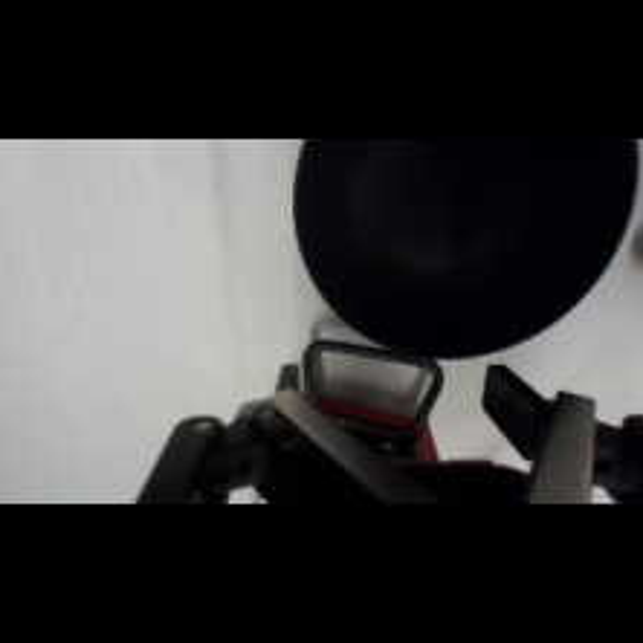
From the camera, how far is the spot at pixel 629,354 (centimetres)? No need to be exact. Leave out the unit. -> 26
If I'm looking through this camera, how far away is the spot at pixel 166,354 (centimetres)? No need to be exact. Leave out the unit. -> 32
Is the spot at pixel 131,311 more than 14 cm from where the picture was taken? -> yes
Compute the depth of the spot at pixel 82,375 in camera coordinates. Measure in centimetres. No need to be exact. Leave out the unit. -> 34
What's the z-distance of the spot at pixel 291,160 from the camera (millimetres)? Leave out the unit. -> 258
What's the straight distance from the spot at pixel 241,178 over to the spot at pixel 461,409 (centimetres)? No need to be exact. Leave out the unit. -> 26
